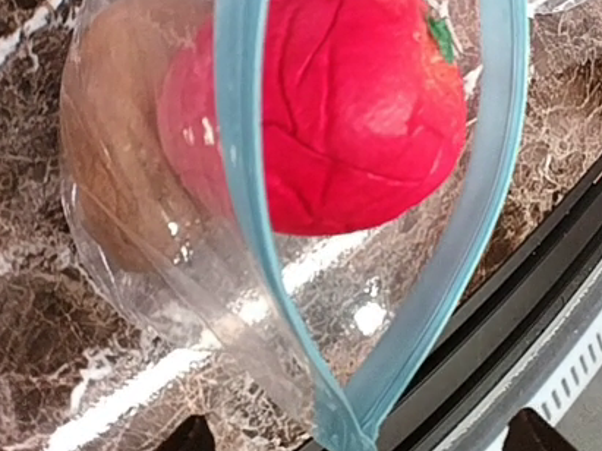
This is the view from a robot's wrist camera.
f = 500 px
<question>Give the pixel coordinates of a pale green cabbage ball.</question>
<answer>Not visible</answer>
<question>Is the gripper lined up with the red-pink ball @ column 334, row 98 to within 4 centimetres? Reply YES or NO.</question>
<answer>NO</answer>
